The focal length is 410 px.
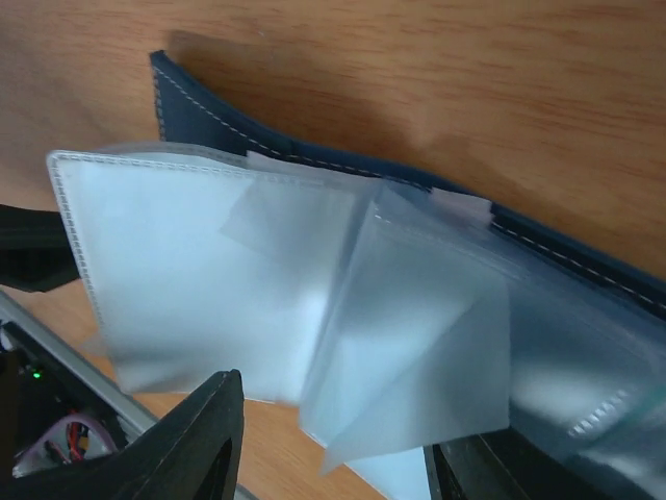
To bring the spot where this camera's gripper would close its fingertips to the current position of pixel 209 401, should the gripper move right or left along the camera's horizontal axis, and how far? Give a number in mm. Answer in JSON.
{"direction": "left", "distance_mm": 23}

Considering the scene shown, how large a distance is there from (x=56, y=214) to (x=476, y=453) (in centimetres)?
14.0

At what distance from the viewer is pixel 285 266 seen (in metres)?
0.096

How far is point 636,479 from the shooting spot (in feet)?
0.243

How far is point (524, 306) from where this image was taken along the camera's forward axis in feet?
0.234

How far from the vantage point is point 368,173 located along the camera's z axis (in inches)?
3.51

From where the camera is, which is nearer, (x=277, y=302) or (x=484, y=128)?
(x=484, y=128)

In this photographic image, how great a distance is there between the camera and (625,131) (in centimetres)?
6.3

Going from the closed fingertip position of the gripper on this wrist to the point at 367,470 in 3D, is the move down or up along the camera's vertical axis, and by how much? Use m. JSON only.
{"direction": "down", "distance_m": 0.034}

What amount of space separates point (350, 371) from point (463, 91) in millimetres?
68

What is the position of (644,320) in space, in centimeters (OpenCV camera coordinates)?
(5.2, 1.2, 6.7)

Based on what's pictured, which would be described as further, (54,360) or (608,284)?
(54,360)

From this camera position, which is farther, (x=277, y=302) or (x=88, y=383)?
(x=88, y=383)

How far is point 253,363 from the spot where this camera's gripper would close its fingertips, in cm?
3.9

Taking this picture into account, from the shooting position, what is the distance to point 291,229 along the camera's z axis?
0.292 feet

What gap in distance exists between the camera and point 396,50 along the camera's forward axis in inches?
3.08

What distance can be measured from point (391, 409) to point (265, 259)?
4.5cm

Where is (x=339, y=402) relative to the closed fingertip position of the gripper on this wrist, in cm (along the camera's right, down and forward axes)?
(0.2, 0.8, 1.5)

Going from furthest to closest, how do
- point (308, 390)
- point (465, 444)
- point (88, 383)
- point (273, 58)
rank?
1. point (88, 383)
2. point (308, 390)
3. point (273, 58)
4. point (465, 444)

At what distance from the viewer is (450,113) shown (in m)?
0.078

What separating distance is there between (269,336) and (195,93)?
6.8 cm

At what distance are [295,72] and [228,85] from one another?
23 mm

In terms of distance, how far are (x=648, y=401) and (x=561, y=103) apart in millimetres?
51

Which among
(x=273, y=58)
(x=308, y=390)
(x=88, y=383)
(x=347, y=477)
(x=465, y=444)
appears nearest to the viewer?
(x=465, y=444)

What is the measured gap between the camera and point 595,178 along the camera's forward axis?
0.226 feet

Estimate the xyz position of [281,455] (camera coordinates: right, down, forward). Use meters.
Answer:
(-0.024, 0.102, 0.198)

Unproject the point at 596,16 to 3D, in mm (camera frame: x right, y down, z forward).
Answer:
(39, -34, 59)
